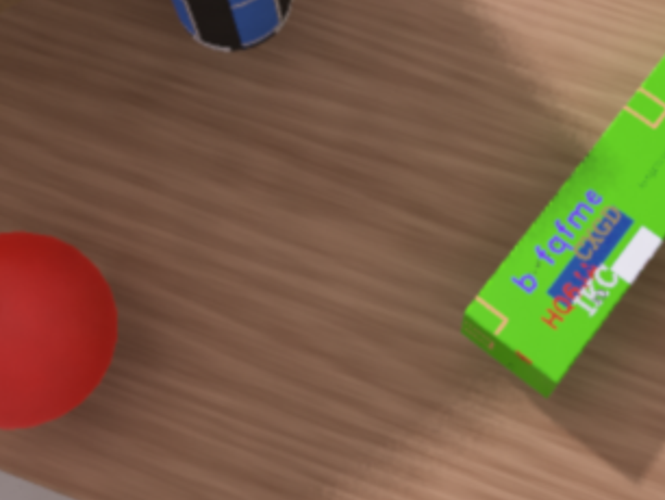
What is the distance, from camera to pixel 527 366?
452 mm

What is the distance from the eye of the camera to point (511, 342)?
445 millimetres

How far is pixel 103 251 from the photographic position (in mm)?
506

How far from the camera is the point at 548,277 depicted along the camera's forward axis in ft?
1.481

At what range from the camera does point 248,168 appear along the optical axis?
1.680 ft
